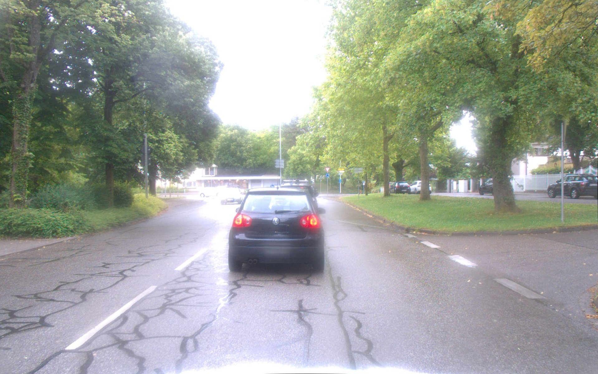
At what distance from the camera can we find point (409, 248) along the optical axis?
12.5 m

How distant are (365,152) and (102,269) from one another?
40007mm

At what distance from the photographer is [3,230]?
627 inches

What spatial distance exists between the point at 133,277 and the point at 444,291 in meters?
5.02

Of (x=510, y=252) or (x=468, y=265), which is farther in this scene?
(x=510, y=252)

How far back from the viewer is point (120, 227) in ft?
67.1

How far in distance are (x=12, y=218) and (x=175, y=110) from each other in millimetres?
10878

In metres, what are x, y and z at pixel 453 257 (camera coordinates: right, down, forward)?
(3.29, 1.55, 11.11)

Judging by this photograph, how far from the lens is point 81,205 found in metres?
19.7

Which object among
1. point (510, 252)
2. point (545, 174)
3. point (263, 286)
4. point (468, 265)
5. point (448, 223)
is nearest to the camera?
point (263, 286)

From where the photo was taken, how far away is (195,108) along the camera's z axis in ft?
74.4

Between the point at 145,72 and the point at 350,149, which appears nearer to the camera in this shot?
the point at 145,72

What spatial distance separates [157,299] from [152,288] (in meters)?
0.69

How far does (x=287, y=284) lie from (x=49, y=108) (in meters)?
15.9

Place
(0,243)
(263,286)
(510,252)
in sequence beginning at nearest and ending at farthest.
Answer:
(263,286) → (510,252) → (0,243)

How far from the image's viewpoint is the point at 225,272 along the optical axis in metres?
8.82

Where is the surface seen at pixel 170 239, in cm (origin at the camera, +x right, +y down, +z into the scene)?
(-390, 155, 1471)

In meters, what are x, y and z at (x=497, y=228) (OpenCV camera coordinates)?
(6.03, 1.32, 15.66)

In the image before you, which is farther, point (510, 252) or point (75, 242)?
point (75, 242)

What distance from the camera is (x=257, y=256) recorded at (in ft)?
27.7

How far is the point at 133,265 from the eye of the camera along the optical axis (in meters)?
9.87

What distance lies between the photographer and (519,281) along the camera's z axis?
8.19m

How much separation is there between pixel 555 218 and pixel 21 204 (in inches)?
691
